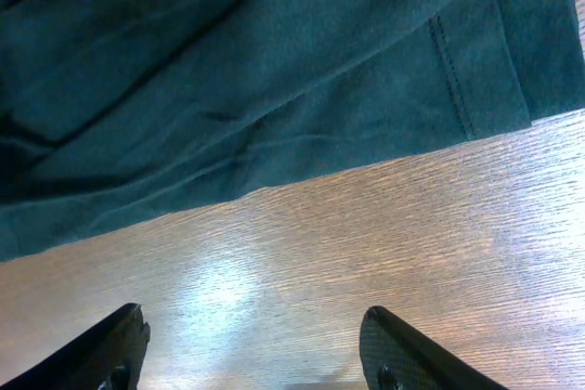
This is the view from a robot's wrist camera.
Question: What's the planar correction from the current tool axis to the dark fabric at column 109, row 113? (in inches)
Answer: Shift 3.8 in left and 0.9 in up.

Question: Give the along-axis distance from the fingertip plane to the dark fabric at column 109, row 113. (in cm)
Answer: Approx. 16.5 cm.

